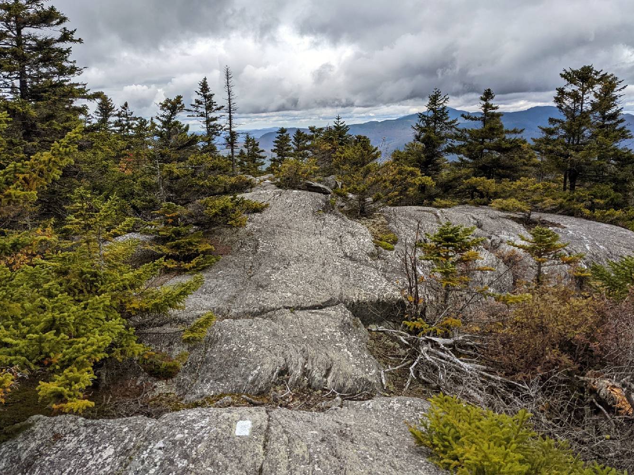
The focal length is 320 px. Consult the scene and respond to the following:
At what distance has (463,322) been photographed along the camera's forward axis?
31.6 ft

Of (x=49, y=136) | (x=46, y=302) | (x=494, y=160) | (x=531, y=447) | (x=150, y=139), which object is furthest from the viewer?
(x=494, y=160)

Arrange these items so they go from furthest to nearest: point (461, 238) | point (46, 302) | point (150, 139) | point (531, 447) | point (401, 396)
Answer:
1. point (150, 139)
2. point (461, 238)
3. point (401, 396)
4. point (46, 302)
5. point (531, 447)

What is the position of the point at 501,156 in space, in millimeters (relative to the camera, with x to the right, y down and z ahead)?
(15158, -6636, 26187)

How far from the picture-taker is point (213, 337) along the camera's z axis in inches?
296

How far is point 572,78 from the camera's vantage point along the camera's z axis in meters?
22.5

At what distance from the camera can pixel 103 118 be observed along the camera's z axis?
1532 inches

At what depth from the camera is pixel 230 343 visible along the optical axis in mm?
7327

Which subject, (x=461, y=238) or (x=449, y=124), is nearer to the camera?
(x=461, y=238)

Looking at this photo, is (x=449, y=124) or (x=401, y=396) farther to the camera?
(x=449, y=124)

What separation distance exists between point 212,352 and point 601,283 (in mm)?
11630

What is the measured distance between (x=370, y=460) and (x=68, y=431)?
14.5 ft

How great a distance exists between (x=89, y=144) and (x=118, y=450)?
1757 cm

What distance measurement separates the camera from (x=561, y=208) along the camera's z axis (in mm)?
20305

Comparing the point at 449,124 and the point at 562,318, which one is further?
the point at 449,124

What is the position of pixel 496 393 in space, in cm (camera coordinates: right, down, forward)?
(387, 335, 684)

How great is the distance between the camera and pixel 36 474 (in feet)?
13.8

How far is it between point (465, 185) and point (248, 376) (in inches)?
907

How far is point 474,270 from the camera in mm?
8680

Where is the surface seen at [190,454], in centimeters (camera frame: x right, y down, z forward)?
(-166, 286, 425)

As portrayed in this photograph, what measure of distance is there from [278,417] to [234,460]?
1059 millimetres

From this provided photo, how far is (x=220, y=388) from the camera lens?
645 centimetres

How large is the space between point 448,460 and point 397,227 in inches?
472
